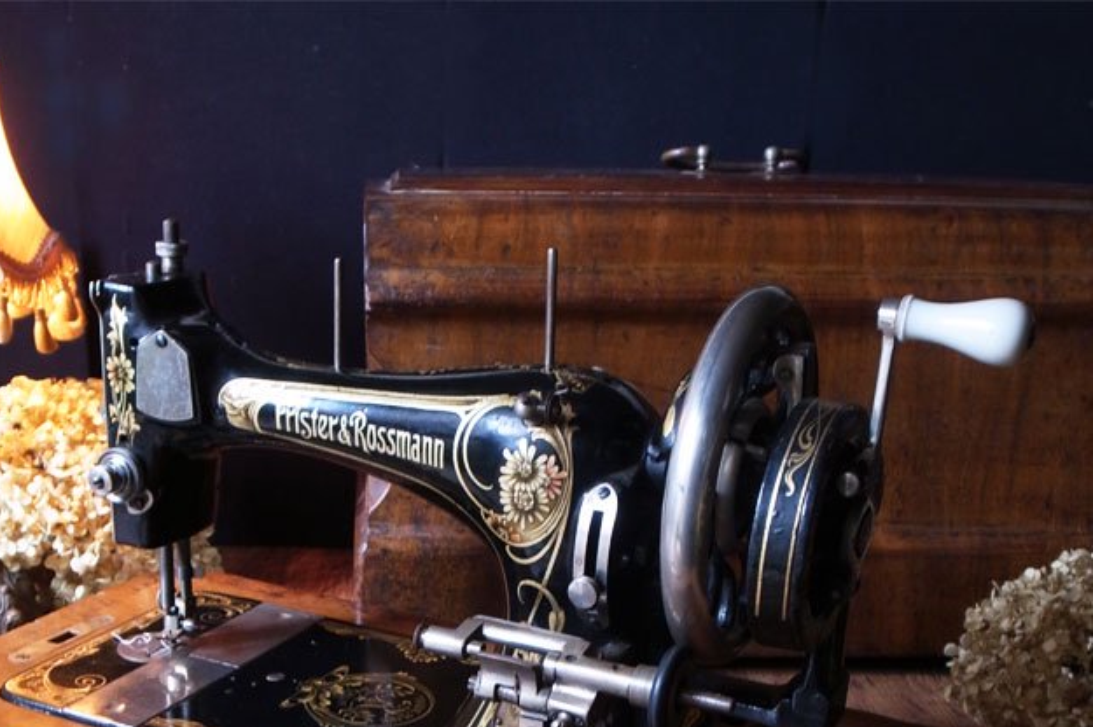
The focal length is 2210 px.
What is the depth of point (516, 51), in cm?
130.1
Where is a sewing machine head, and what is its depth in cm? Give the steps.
Position in the image: (553, 525)
Endpoints: (105, 462), (854, 567)
Apparent size = sqrt((854 - 105)^2 + (567 - 462)^2) = 756 px
Physical size ≈ 31.2 cm
Depth = focal length * physical size / apparent size = 2210 * 31.2 / 756 = 91.2 cm
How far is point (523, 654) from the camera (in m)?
0.92
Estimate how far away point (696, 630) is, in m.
0.86
